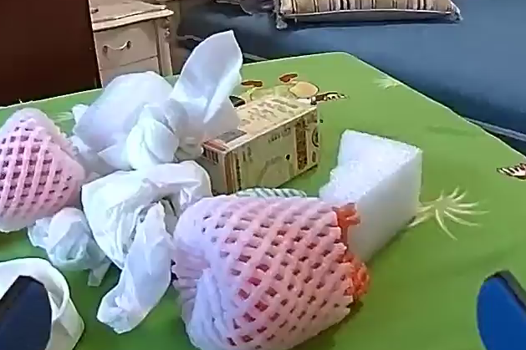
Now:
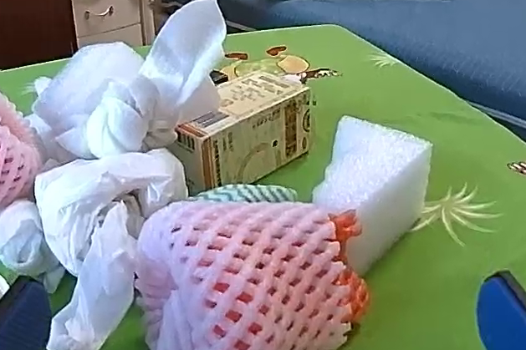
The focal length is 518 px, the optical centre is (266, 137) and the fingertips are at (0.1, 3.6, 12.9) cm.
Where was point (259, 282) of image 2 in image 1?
[274, 255]
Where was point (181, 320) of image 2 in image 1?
[212, 290]
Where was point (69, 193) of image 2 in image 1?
[115, 196]
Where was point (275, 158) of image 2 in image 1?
[288, 169]
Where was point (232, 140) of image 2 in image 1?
[250, 154]
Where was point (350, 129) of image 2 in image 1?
[352, 140]
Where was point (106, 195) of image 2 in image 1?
[146, 198]
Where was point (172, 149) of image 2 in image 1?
[199, 161]
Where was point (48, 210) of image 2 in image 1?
[96, 212]
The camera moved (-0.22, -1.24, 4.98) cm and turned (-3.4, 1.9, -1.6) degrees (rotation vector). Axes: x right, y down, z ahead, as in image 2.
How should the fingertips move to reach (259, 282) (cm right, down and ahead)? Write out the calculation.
Match in image 1: (274, 255)
Lens distortion: small
Corrected for the turn = (274, 255) rotated by (3.4, -1.9, 1.6) degrees = (254, 223)
Shift in y = 223 - 282 = -59 px
Pixels from centre = 223 - 137 = 86 px
Depth = (focal length × move down - pixels from centre × move ahead) / shift = (518 × (-1.24) - 86 × 4.98) / (-59) = (-642.32 - 428.28) / (-59) = -1070.6 / (-59) = 18.1 cm
Right of the camera = (x - centre x) × depth / focal length = (259 - 266) × 18.1 / 518 = -0.2 cm
Down from the camera = (y - centre y) × depth / focal length = (282 - 137) × 18.1 / 518 = 5.1 cm
Offset = (right, down, depth) - fingertips = (-0.2, 5.1, 18.1) - (0.1, 3.6, 12.9) = (-0.3, 1.5, 5.2) cm
Between the fingers? no
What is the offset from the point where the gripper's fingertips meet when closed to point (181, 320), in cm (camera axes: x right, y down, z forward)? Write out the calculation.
Match in image 1: (212, 290)
Lens distortion: large, but it has little effect on this depth
Corrected for the turn = (212, 290) rotated by (3.4, -1.9, 1.6) degrees = (192, 256)
Shift in y = 256 - 320 = -64 px
Pixels from centre = 256 - 137 = 119 px
Depth = (focal length × move down - pixels from centre × move ahead) / shift = (518 × (-1.24) - 119 × 4.98) / (-64) = (-642.32 - 592.62) / (-64) = -1234.94 / (-64) = 19.3 cm
Right of the camera ≈ -3.3 cm
Down from the camera ≈ 7.2 cm
Offset = (right, down, depth) - fingertips = (-3.3, 7.2, 19.3) - (0.1, 3.6, 12.9) = (-3.4, 3.6, 6.4) cm
Between the fingers? no
